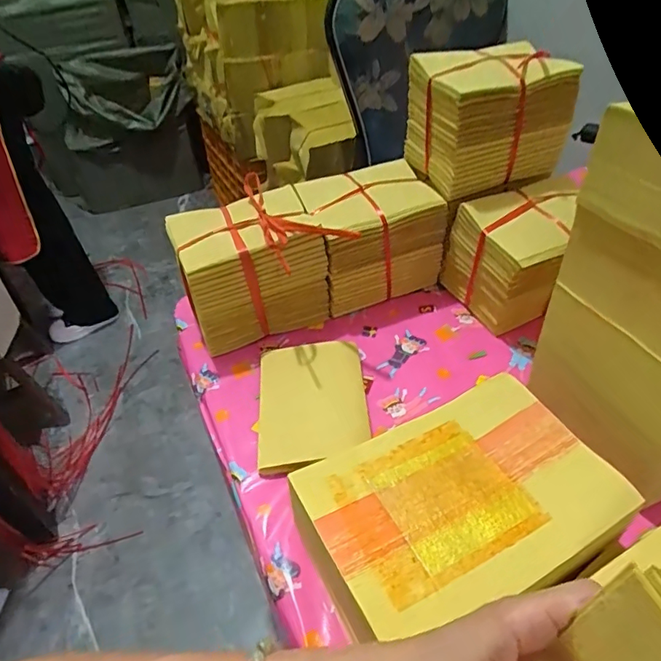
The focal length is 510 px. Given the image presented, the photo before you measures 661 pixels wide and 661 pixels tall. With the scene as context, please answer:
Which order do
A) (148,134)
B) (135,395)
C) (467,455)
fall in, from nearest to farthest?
1. (467,455)
2. (135,395)
3. (148,134)

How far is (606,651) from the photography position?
0.24 m

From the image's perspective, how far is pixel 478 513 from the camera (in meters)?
0.40

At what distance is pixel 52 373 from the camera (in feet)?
5.28

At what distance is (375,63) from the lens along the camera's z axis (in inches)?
45.08

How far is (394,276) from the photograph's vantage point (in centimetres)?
66.5

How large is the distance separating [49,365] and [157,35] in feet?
5.66

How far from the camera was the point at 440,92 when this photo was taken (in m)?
0.56

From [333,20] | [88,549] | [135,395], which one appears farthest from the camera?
[135,395]

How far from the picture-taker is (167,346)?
1682 mm

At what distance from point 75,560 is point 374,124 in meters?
1.27

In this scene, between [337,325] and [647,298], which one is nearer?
[647,298]

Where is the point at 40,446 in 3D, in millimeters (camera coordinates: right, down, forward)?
(-819, 328, 1441)

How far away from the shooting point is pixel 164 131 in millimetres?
2211

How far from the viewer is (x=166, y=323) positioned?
69.75 inches

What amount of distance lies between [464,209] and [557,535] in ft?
1.23

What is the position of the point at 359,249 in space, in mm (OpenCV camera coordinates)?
(35, -98, 613)

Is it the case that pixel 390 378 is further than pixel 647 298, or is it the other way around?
pixel 390 378

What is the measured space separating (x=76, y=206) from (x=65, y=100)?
22.71 inches

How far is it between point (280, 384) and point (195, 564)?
0.82 meters

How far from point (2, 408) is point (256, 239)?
4.201ft

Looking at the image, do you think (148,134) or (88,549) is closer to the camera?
(88,549)

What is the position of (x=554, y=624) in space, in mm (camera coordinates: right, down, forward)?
(114, 150, 260)
